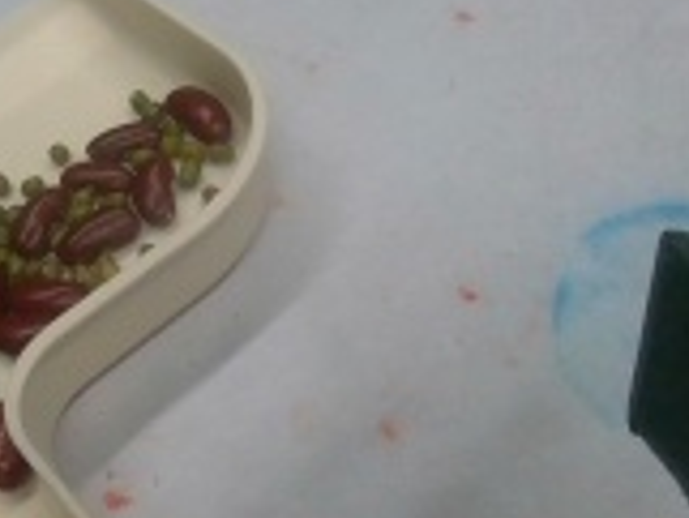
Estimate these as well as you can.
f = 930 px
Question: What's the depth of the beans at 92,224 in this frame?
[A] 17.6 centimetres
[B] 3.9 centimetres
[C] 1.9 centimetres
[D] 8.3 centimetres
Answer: [A]

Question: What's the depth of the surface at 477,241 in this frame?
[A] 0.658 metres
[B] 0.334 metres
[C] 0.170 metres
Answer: [C]

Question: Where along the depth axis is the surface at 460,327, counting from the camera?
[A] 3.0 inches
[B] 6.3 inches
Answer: [B]

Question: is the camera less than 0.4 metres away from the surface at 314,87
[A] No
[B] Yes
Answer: [B]

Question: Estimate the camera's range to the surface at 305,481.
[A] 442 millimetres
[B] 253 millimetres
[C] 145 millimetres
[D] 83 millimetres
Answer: [C]

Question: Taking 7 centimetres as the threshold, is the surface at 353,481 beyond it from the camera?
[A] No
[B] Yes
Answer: [B]

